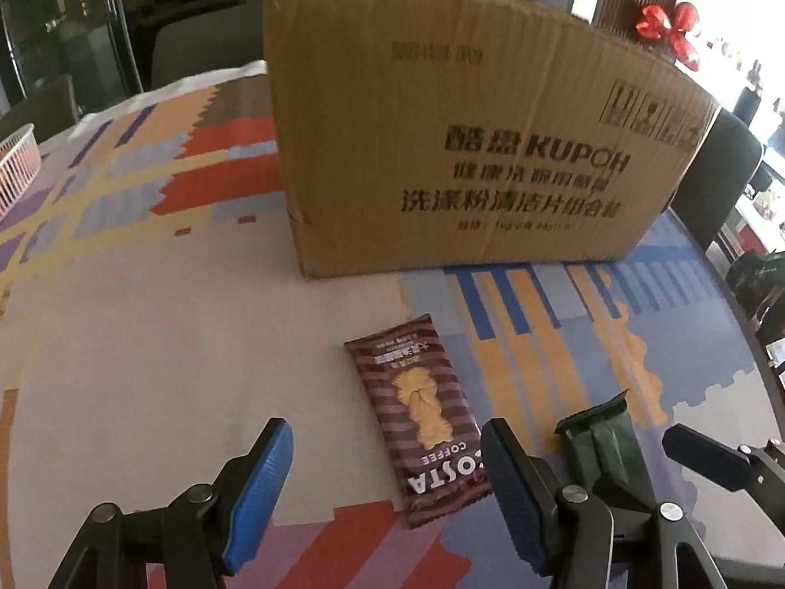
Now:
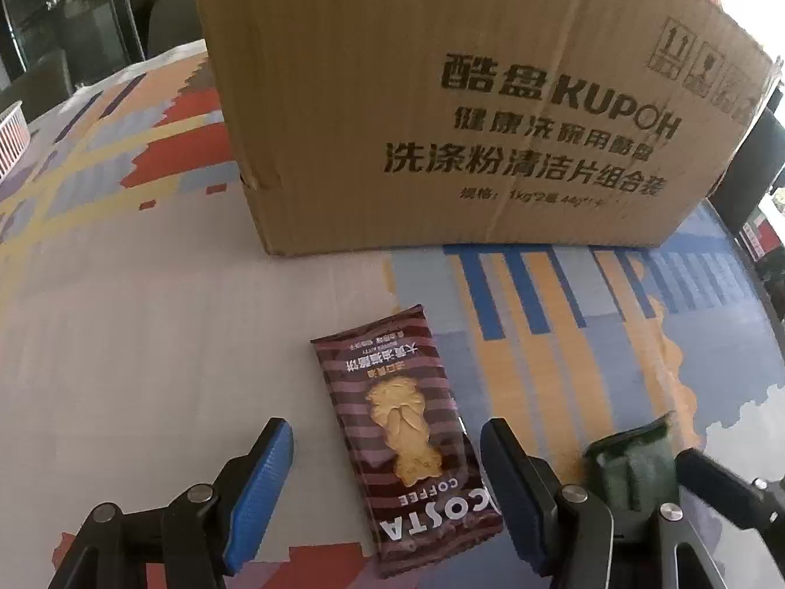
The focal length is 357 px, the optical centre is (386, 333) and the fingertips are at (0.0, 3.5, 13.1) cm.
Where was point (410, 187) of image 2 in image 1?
[419, 222]
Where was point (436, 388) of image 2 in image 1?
[444, 374]
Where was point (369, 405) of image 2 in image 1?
[394, 388]
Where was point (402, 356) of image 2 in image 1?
[417, 352]
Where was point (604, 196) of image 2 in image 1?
[571, 221]
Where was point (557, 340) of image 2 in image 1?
[537, 338]
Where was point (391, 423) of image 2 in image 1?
[412, 402]
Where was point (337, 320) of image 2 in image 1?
[364, 326]
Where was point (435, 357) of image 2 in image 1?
[442, 352]
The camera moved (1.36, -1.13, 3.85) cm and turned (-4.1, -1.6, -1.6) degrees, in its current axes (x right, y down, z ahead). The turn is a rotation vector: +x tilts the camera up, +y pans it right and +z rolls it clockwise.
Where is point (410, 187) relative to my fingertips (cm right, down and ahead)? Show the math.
Same point in image 1: (419, 222)
Lens distortion: small
Corrected for the turn = (419, 222) rotated by (4.1, 1.6, 1.6) degrees = (434, 194)
Shift in x = 434 − 410 = 24 px
Pixels from centre = 434 − 386 = 48 px
Depth = (focal length × move right − pixels from centre × move ahead) / shift = (357 × 1.36 − 48 × 3.85) / 24 = (485.52 − 184.8) / 24 = 300.72 / 24 = 12.5 cm
Right of the camera ≈ 0.9 cm
Down from the camera ≈ -5.4 cm
From the fingertips = (right, down, depth) − fingertips = (0.9, -5.4, 12.5) − (0.0, 3.5, 13.1) = (0.9, -8.9, -0.6) cm
Would the fingertips close on that exact spot? no
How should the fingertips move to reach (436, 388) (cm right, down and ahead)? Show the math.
Same point in image 1: (444, 374)
Lens distortion: small
Corrected for the turn = (444, 374) rotated by (4.1, 1.6, 1.6) degrees = (453, 350)
Shift in y = 350 − 388 = -38 px
Pixels from centre = 350 − 333 = 17 px
Depth = (focal length × move down − pixels from centre × move ahead) / shift = (357 × (-1.13) − 17 × 3.85) / (-38) = (-403.41 − 65.45) / (-38) = -468.86 / (-38) = 12.3 cm
Right of the camera = (x − centre x) × depth / focal length = (436 − 386) × 12.3 / 357 = 1.7 cm
Down from the camera = (y − centre y) × depth / focal length = (388 − 333) × 12.3 / 357 = 1.9 cm
From the fingertips = (right, down, depth) − fingertips = (1.7, 1.9, 12.3) − (0.0, 3.5, 13.1) = (1.7, -1.6, -0.8) cm
Would the fingertips close on that exact spot? maybe
